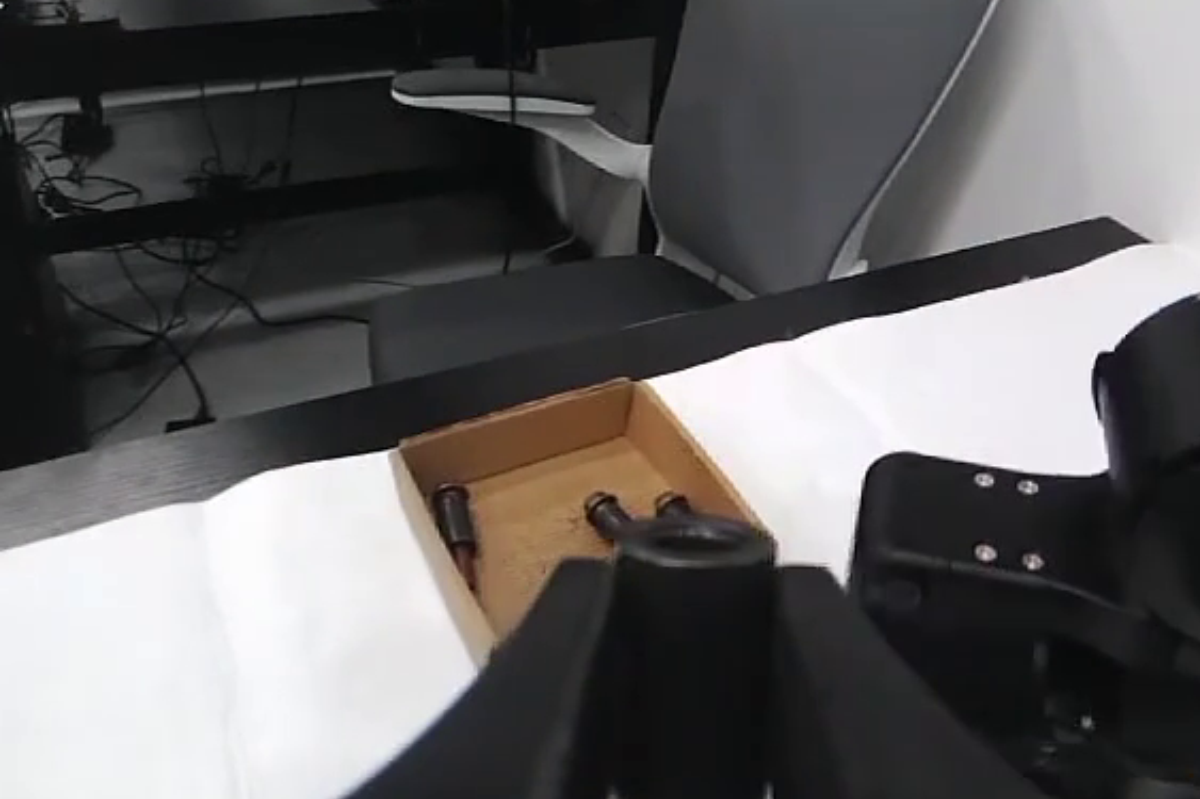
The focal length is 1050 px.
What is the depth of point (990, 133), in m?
1.08
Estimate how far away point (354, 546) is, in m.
0.57
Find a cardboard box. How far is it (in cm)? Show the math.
Position in the image: (527, 461)
Edge pixels: (429, 558), (687, 432)
Apparent size = √((687 − 429)² + (558 − 432)²) = 287 px
Real size ≈ 16.0 cm
Depth = focal length × real size / apparent size = 1050 × 16.0 / 287 = 58.5 cm
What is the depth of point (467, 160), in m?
2.37
